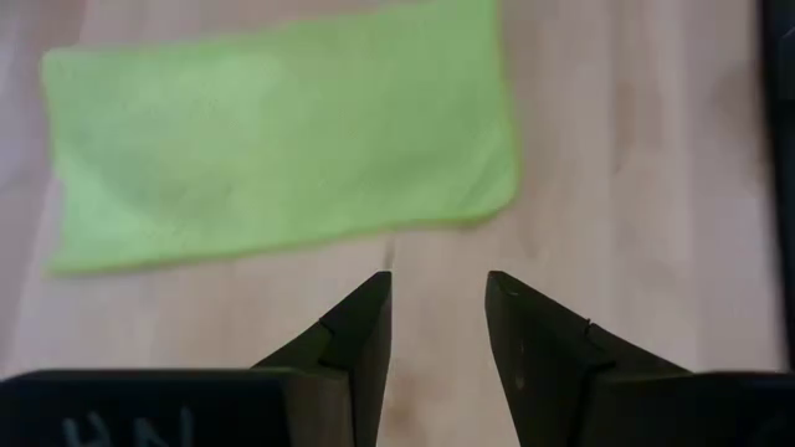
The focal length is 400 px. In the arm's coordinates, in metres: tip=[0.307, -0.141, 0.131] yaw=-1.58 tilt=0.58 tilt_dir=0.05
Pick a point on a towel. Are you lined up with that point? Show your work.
Towel: pixel (280, 148)
Going straight down, the gripper lands at: (426, 312)
Error right in the image ≈ -0.096 m
Error up in the image ≈ 0.107 m
Image right, in the arm's axes = (cos(yaw), sin(yaw)) = (cos(-1.58), sin(-1.58)) = (-0.009, -1.000)
Image up, in the arm's axes = (-sin(yaw), cos(yaw)) = (1.000, -0.009)
Move = error right · image right + error up · image up = -0.096 · (-0.009, -1.000) + 0.107 · (1.000, -0.009) = (0.108, 0.095) m
New position = tip + move = (0.307, -0.141) + (0.108, 0.095) = (0.415, -0.046) m
Distance to move = √(0.108² + 0.095²) = 0.144 m
Lined up (within 0.02 m)? 0.144 ≥ 0.02, so no
